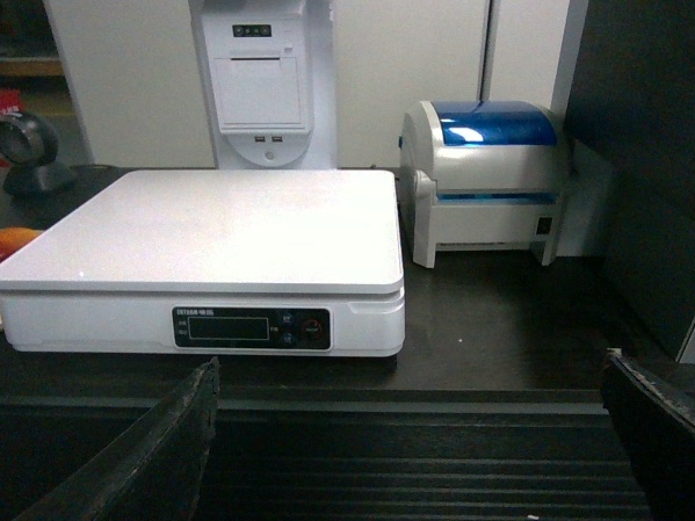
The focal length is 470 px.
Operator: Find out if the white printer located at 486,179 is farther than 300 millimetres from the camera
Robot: Yes
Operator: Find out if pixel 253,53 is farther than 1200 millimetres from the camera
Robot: No
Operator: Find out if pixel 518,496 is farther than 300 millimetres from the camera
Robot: Yes
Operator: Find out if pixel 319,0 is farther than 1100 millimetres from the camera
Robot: No
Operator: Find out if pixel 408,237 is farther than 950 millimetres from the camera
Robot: No
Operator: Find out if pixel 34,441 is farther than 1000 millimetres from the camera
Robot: No
